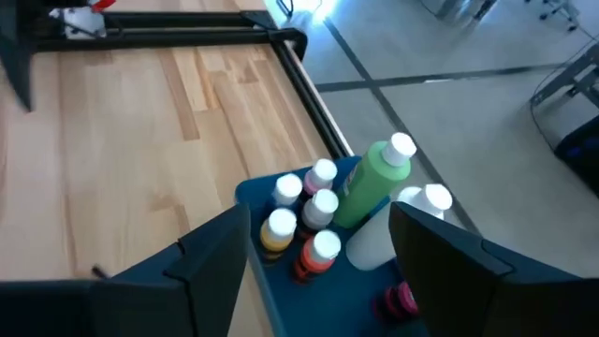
**Question:** A stop to keep the tall green bottle seen at (381, 169) from being dragged toward the gripper should go on which side of the tall green bottle seen at (381, 169), left or right, in the camera's view?
Options: right | left
**Answer:** left

**Question:** Is the gripper's right side, from the camera's view, the side facing the white bottle seen at (369, 251)?
Options: yes | no
**Answer:** yes

